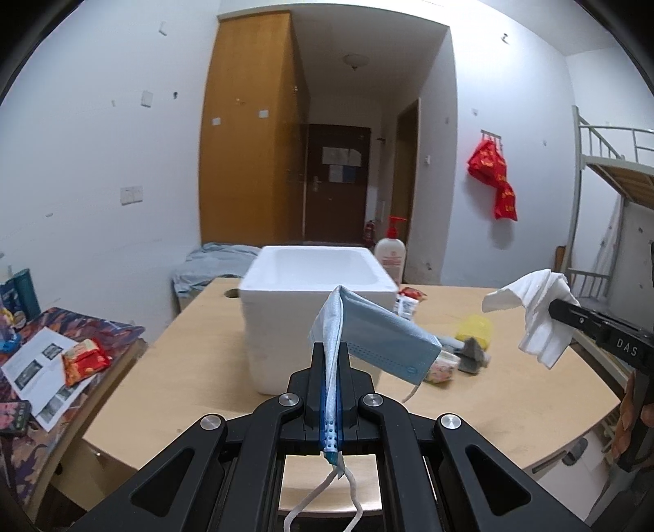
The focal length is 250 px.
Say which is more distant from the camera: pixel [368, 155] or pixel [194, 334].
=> That would be pixel [368, 155].
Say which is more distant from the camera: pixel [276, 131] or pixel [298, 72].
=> That would be pixel [298, 72].
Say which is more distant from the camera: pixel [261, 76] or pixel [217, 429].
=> That would be pixel [261, 76].
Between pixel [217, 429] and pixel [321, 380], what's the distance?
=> About 0.04 m, straight-line.
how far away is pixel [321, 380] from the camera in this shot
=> 0.09 m or so.
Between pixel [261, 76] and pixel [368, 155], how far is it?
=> approx 2.82 m
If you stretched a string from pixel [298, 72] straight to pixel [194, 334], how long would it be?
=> roughly 2.77 m
